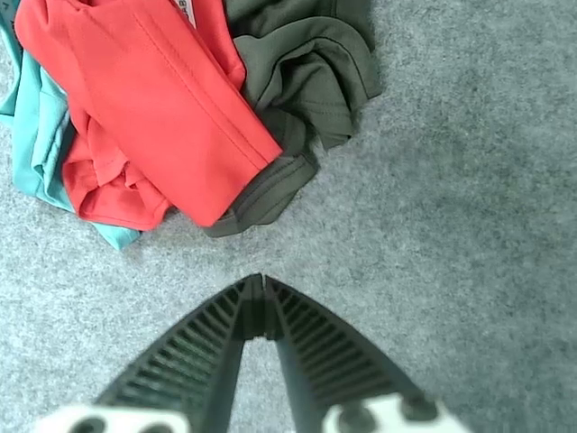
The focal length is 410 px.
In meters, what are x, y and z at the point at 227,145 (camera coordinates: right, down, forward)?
(-0.024, -0.030, 0.181)

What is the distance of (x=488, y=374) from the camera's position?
0.253m

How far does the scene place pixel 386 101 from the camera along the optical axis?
9.09 inches

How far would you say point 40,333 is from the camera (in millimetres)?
256

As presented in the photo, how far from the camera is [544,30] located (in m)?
0.223

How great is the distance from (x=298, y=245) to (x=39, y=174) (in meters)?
0.148

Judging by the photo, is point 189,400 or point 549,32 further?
point 549,32

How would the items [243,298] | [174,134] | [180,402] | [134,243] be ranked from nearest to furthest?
[180,402], [243,298], [174,134], [134,243]

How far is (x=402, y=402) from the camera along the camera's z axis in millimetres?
77

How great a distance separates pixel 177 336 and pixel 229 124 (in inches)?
4.04

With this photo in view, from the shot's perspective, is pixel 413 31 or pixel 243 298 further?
pixel 413 31

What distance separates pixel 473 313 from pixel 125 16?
0.786 feet

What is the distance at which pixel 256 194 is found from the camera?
0.217 m

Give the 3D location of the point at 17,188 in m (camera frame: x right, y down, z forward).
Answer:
(-0.157, -0.015, 0.246)

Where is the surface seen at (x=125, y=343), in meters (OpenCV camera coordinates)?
(-0.096, 0.080, 0.255)

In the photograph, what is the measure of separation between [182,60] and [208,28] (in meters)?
0.026

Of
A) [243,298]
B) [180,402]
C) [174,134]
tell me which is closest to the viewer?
[180,402]

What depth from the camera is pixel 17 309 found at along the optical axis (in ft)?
0.834

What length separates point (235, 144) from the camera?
182 mm

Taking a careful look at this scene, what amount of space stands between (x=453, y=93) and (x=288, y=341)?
0.188 m

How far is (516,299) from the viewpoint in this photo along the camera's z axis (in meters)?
0.246

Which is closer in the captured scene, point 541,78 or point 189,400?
point 189,400

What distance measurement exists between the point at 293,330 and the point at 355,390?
26 millimetres
